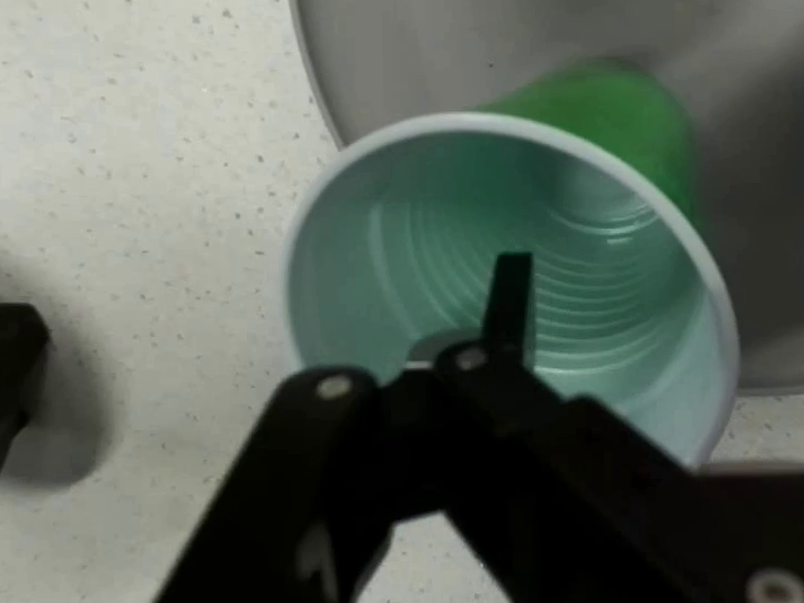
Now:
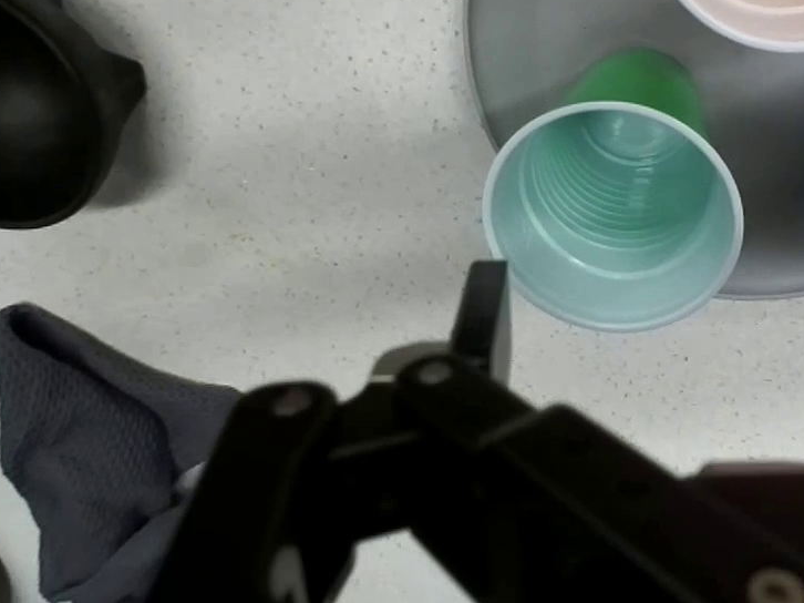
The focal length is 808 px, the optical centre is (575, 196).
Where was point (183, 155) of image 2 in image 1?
[115, 399]
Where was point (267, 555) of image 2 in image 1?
on the gripper
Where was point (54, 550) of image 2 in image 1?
out of view
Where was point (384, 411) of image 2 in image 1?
on the gripper
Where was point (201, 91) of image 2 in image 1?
[102, 315]
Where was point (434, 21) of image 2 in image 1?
[310, 131]
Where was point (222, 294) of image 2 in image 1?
hidden
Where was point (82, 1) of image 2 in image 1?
out of view
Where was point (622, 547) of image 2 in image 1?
on the gripper
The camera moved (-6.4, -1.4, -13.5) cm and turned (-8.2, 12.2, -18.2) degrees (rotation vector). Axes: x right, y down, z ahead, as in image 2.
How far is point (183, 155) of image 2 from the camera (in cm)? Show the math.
Same point in image 1: (115, 399)
Lens distortion: small
With the camera's turn undone = (115, 399) rotated by (8.2, -12.2, 18.2) degrees = (-168, 99)
Shift in x = -168 - 183 = -351 px
Pixels from centre = -168 - 575 = -743 px
Depth = (focal length * move right - pixels from centre * move ahead) / shift = (808 * (-6.4) - (-743) * (-13.5)) / (-351) = (-5171.2 - 10030.5) / (-351) = -15201.7 / (-351) = 43.3 cm
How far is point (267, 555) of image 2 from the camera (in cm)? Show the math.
Same point in image 1: it moves with the camera, so can't triangulate
Depth: about 8.0 cm
